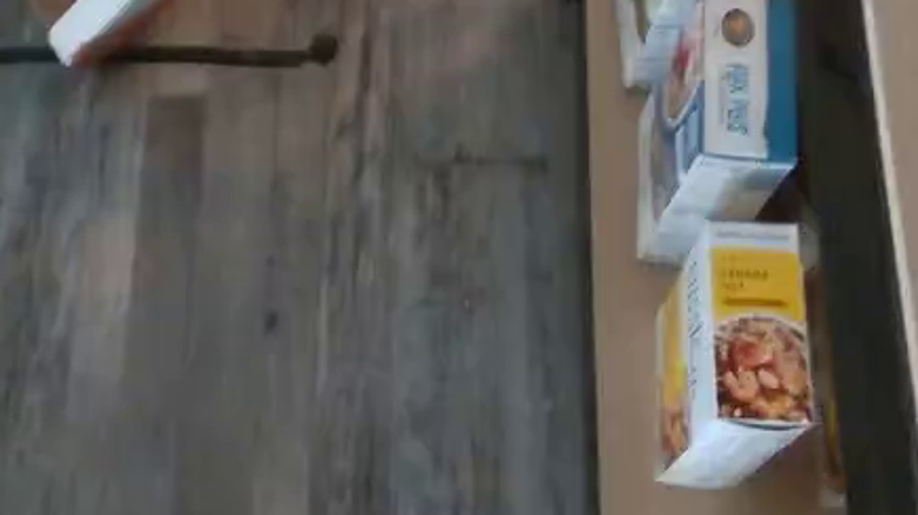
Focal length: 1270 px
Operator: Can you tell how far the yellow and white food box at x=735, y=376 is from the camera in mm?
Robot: 802 millimetres
